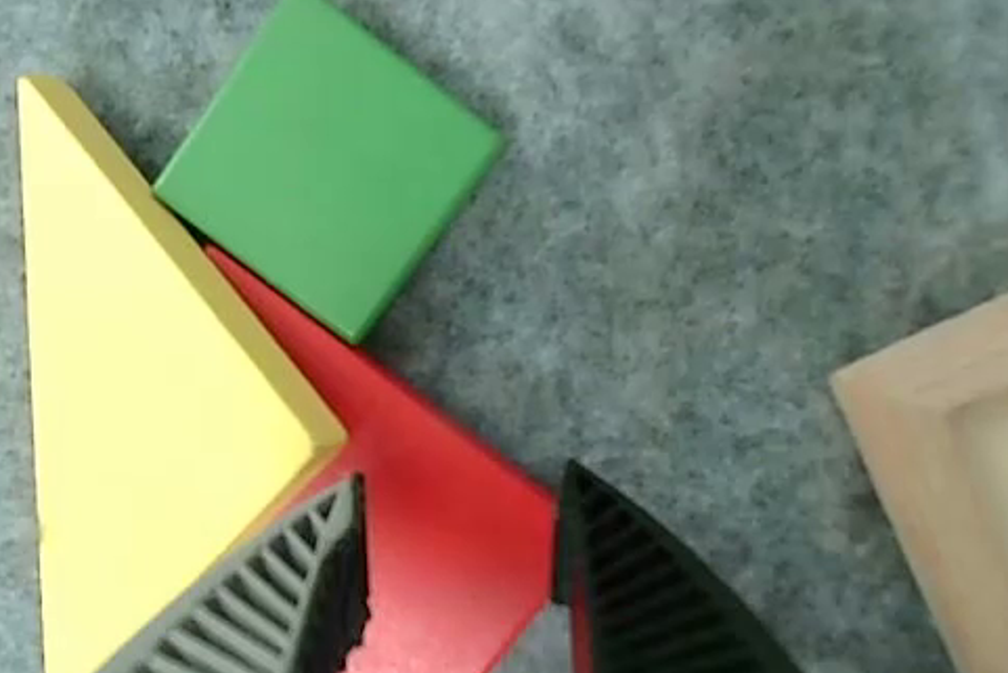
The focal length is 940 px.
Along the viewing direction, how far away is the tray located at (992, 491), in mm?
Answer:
Approx. 131 millimeters.
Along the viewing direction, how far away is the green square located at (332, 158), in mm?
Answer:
Approx. 128 millimeters.
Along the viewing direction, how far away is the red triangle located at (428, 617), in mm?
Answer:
Approx. 133 millimeters.
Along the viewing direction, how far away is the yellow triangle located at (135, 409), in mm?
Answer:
Approx. 129 millimeters.
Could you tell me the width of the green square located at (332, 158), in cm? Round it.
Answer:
Approx. 4 centimeters.
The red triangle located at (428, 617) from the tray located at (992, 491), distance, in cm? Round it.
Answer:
Approx. 8 centimeters.
